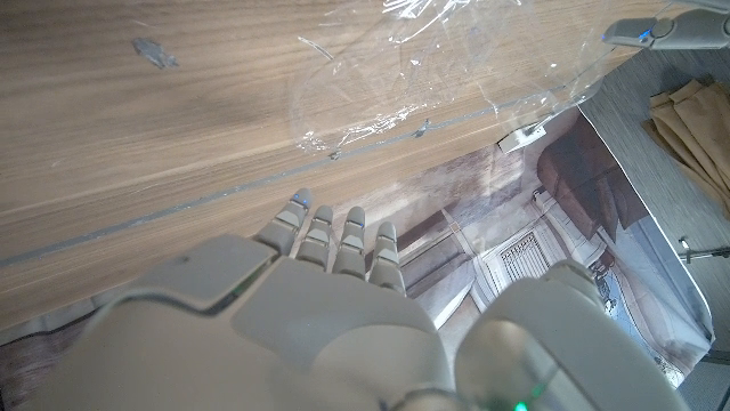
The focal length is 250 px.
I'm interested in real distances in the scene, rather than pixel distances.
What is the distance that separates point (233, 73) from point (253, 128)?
67 millimetres

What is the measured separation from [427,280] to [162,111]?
580 mm

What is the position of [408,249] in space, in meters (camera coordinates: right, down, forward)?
(0.101, 0.084, 0.655)

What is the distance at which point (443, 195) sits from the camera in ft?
2.41

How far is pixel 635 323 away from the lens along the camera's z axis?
31.10 inches

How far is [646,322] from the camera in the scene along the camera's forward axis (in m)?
0.80

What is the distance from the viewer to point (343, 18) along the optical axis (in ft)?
0.60

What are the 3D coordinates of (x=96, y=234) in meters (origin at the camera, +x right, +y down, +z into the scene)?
(-0.313, 0.021, 0.290)

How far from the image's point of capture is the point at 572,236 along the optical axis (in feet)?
2.70

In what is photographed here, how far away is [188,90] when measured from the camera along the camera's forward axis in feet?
0.59

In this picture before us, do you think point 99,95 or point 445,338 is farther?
point 445,338

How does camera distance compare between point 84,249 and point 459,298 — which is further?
point 459,298

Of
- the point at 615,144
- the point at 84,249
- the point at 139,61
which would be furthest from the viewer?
the point at 615,144

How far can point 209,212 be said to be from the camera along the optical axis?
0.37 m

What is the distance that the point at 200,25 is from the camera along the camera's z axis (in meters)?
0.15

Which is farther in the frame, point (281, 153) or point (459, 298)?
point (459, 298)

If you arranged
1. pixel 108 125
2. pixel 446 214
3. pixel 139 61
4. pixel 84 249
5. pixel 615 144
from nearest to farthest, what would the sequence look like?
pixel 139 61 → pixel 108 125 → pixel 84 249 → pixel 446 214 → pixel 615 144

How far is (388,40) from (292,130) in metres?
0.13

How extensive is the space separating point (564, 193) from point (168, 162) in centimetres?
110.4

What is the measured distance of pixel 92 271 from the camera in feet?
1.22

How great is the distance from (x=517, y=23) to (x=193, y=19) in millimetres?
317

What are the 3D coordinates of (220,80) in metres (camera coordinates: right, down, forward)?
(-0.108, -0.089, 0.183)

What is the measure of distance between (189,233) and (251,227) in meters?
0.12
